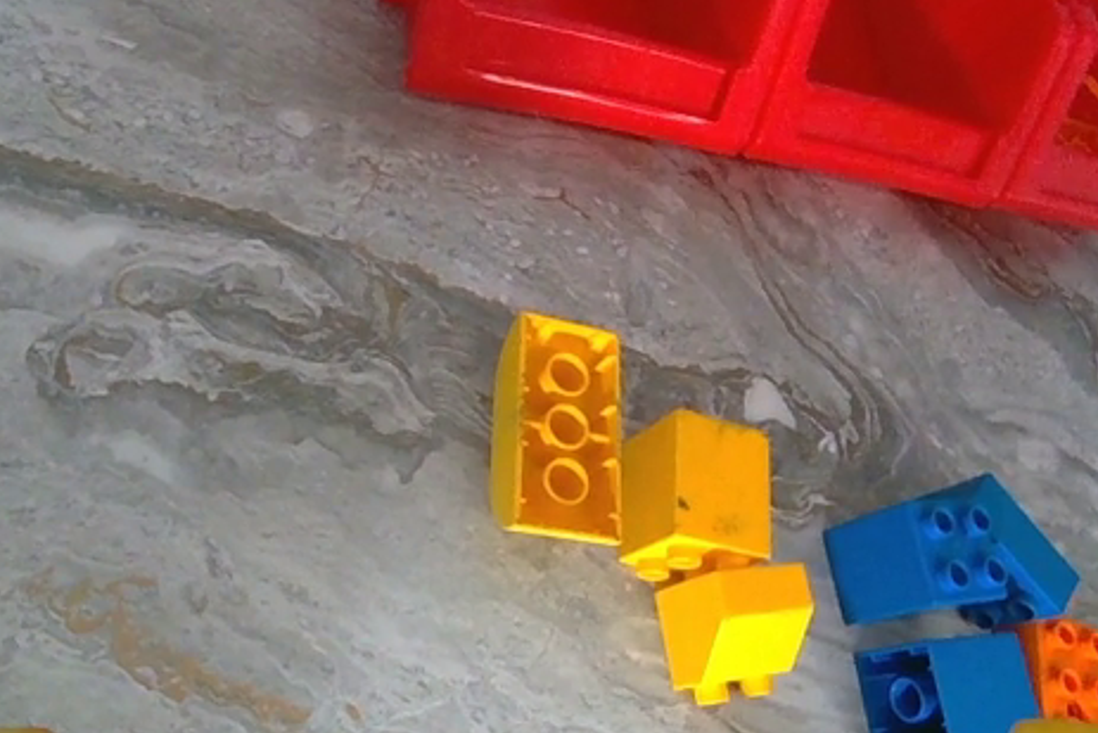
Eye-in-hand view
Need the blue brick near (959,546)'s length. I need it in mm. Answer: 73 mm
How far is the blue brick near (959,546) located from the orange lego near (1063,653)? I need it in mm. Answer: 69 mm
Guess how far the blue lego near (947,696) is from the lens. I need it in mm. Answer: 269 mm
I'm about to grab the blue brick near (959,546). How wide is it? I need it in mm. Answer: 36 mm
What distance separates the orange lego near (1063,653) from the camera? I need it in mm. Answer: 310 mm
